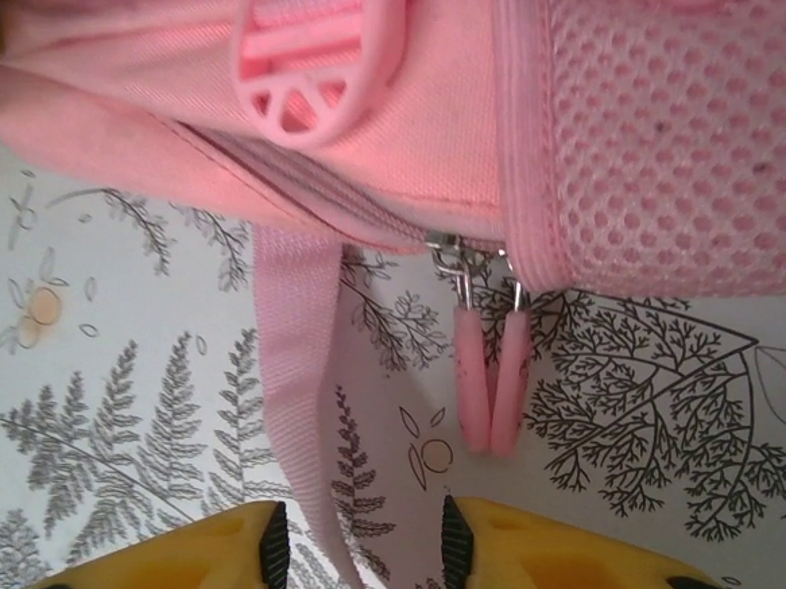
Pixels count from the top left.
Q1. From where the fingers are now, what move reaches the loose pink strap at (294, 351)? Give all three directions. Round it. Answer in a sentence.
A1. Seen from the gripper's frame, the fingertips reach the loose pink strap at (294, 351) by moving 0.02 m to the left, 0.01 m up and 0.04 m forward.

